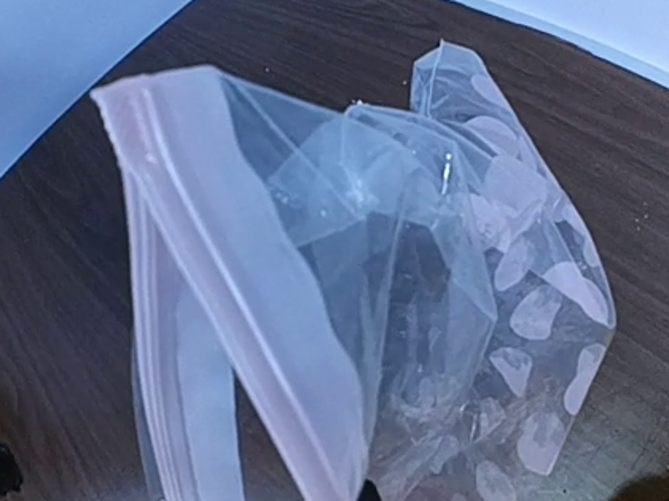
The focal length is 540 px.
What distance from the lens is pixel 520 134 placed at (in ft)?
1.412

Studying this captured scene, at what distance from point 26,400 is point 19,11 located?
47.7cm

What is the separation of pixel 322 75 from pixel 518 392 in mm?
361

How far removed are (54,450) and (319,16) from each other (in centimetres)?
52.9

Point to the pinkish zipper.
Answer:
(241, 269)

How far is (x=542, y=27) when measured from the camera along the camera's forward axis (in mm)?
488

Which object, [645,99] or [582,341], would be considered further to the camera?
[645,99]

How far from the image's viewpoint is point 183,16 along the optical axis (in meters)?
0.668

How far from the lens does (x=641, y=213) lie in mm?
369

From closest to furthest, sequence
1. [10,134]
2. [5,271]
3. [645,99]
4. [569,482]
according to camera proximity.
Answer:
[569,482] → [645,99] → [5,271] → [10,134]

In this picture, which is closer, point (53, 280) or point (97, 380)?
point (97, 380)

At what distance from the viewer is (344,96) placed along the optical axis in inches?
19.96

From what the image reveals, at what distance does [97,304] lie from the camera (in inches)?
18.39

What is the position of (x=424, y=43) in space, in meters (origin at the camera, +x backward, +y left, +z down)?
(-0.517, -0.091, -0.210)

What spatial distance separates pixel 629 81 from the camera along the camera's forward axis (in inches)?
16.82

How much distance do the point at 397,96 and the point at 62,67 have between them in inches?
18.88

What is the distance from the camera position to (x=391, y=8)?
21.95 inches

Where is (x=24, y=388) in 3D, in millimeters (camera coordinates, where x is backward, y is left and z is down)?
(-444, 292, 135)
